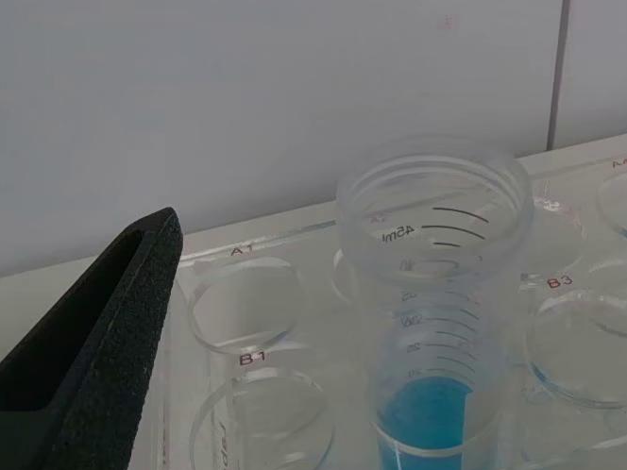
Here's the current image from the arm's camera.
* **pixel (506, 143) z-depth (m):** 0.283
* **pixel (300, 368) camera range (m):** 0.184
* **viewer distance to pixel (623, 12) (m):** 0.251
* **pixel (309, 63) range from camera (m):** 0.243
* **estimated depth of pixel (318, 423) (m):** 0.179
* **sensor-to-pixel (511, 145) distance (m):** 0.284
